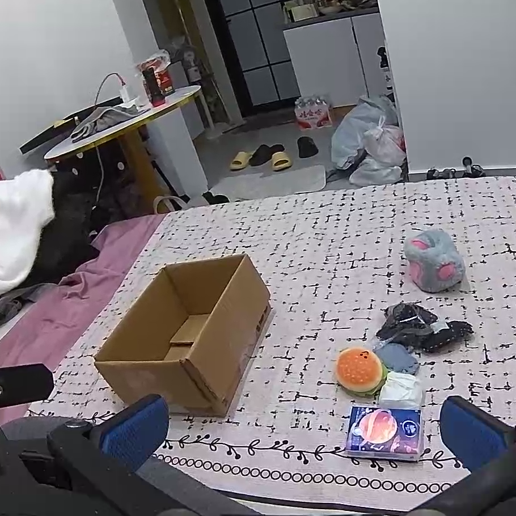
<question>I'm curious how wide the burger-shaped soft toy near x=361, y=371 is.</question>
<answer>5.6cm</answer>
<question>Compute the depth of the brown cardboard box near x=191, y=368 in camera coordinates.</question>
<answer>41.6cm</answer>
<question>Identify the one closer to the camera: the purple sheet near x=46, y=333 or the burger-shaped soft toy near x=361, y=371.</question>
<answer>the burger-shaped soft toy</answer>
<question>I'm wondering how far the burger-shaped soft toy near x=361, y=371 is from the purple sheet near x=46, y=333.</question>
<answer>65.2cm</answer>
